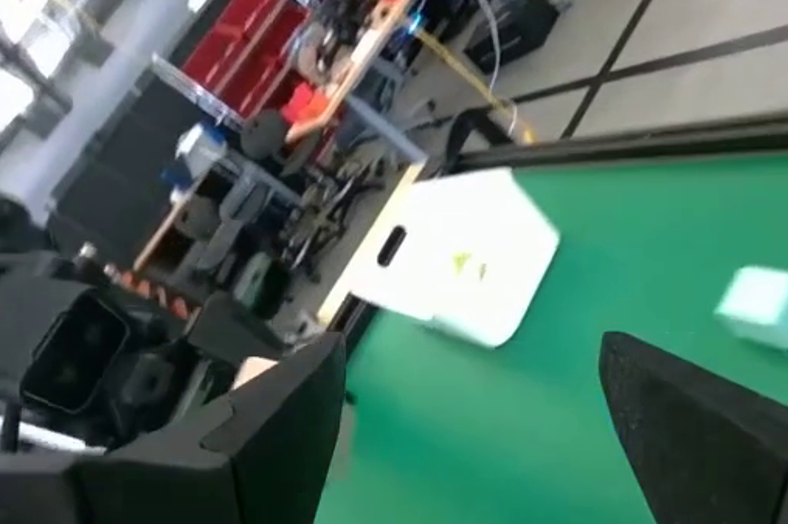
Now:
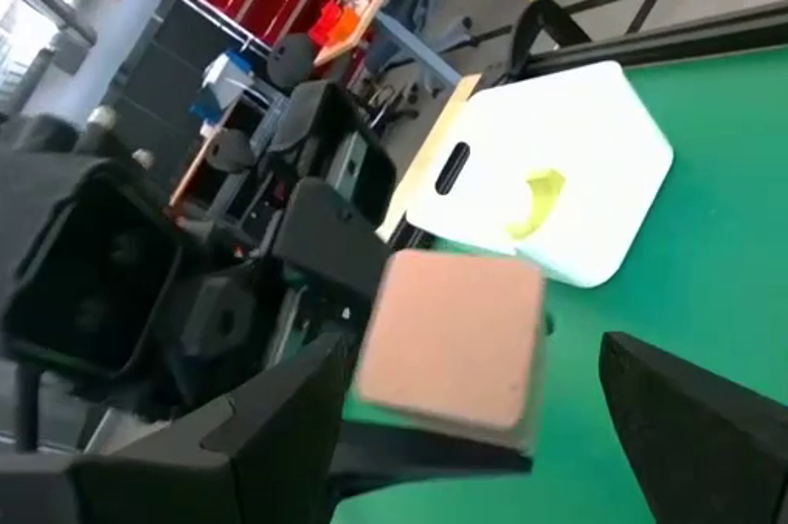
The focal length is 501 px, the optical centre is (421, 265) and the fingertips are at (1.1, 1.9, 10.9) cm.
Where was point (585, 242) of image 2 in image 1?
[489, 307]
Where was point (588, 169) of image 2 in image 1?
[494, 251]
